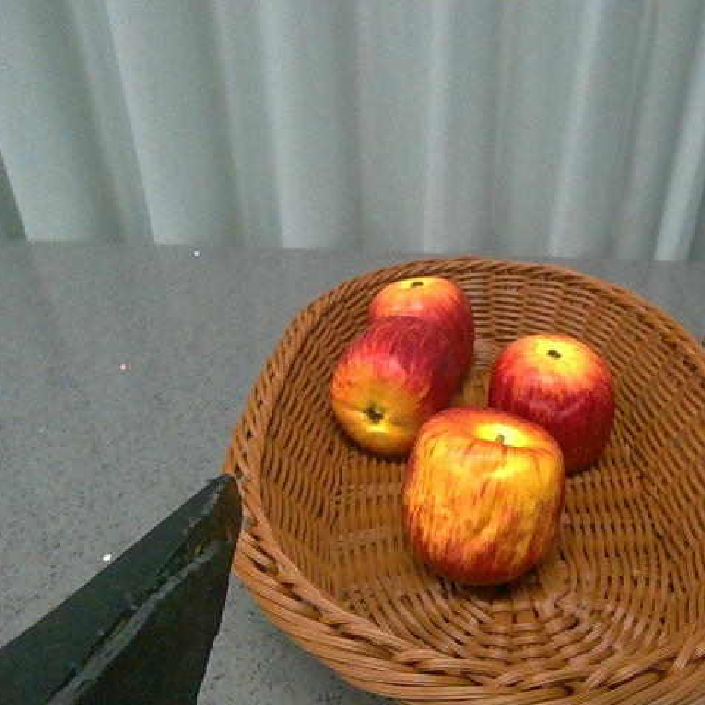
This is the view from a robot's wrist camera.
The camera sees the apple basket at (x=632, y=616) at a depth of 238 mm.
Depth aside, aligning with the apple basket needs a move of 76 mm right and 140 mm down.
